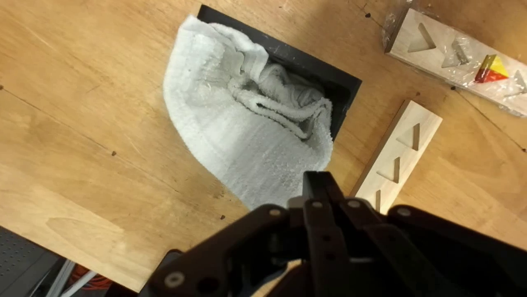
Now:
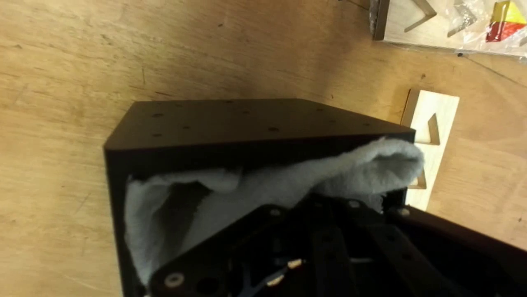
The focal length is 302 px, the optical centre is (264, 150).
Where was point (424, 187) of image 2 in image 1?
[396, 182]
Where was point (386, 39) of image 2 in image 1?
[392, 53]
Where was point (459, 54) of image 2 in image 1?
[452, 88]
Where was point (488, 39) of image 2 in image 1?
[475, 80]
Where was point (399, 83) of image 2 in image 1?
[397, 92]
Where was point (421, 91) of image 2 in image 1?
[411, 101]
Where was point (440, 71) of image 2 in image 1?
[433, 95]
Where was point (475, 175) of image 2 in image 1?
[447, 195]
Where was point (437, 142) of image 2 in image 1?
[416, 148]
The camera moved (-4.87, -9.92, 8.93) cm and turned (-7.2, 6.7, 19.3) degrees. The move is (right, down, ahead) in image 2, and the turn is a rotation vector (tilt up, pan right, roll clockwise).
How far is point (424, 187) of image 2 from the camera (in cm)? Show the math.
Match in image 1: (396, 182)
Lens distortion: small
Corrected for the turn = (396, 182) rotated by (7.2, -6.7, -19.3) degrees = (354, 106)
Parallax in y = 106 − 187 = -81 px
Pixels from centre = 106 − 150 = -44 px
Depth = (focal length × move down − pixels from centre × move ahead) ÷ parallax = (302 × (-9.92) − (-44) × 8.93) ÷ (-81) = (-2995.84 − (-392.92)) ÷ (-81) = -2602.92 ÷ (-81) = 32.1 cm
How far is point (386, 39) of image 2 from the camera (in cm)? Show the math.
Match in image 1: (392, 53)
Lens distortion: small
Corrected for the turn = (392, 53) rotated by (7.2, -6.7, -19.3) degrees = (313, -18)
Parallax in x = 313 − 386 = -73 px
Pixels from centre = 313 − 264 = 49 px
Depth = (focal length × move right − pixels from centre × move ahead) ÷ parallax = (302 × (-4.87) − 49 × 8.93) ÷ (-73) = (-1470.74 − 437.57) ÷ (-73) = -1908.31 ÷ (-73) = 26.1 cm
